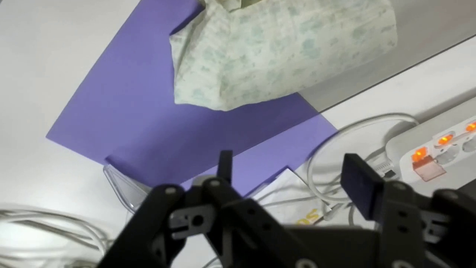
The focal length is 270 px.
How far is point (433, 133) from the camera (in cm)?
40.6
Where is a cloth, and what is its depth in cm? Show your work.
Location: (255, 52)
Edge pixels: (172, 55), (380, 55)
Size in the image = 380 - 172 = 208 px
True size ≈ 26.8 cm
Distance = focal length · true size / size in the image = 270 · 26.8 / 208 = 34.8 cm
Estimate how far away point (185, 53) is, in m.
0.311
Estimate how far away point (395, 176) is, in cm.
50.9
